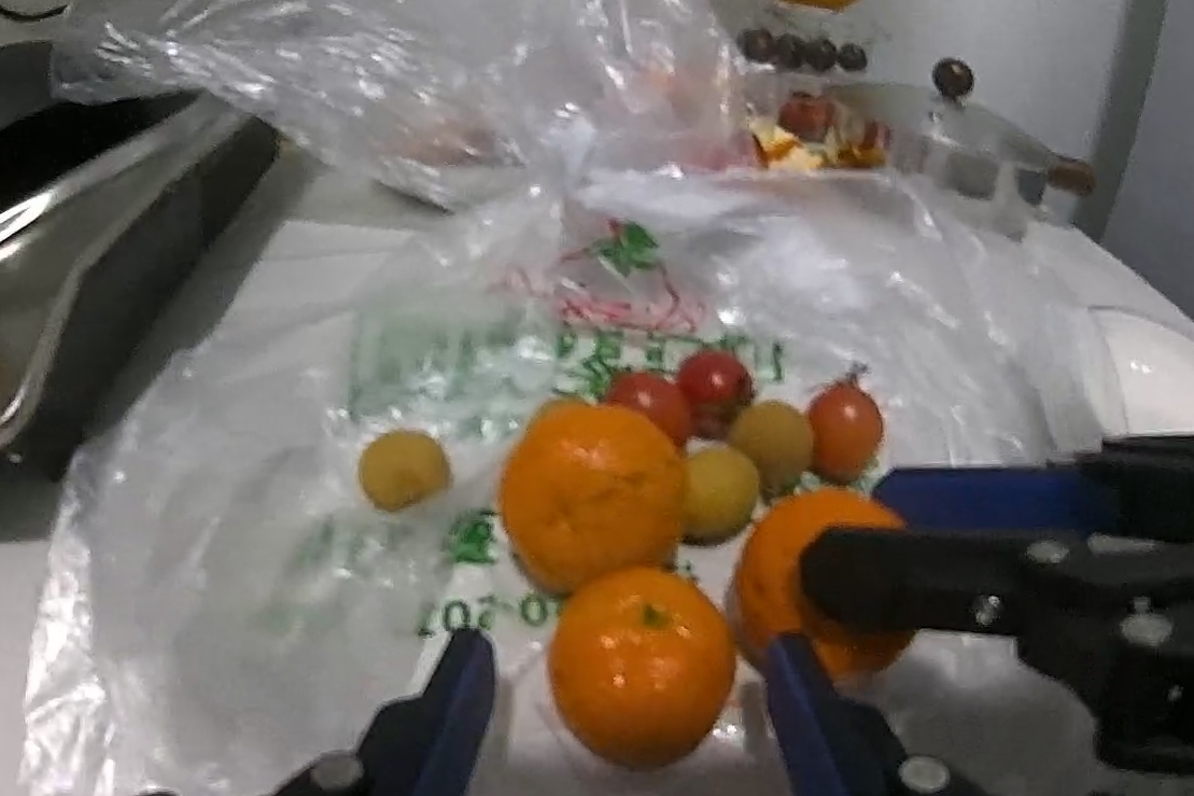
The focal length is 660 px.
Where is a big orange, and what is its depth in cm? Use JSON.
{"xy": [638, 659], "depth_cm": 11.9}
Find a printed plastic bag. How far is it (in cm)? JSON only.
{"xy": [513, 17], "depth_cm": 24.5}
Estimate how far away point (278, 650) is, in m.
0.146
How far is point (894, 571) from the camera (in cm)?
10.7
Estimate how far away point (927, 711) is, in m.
0.145
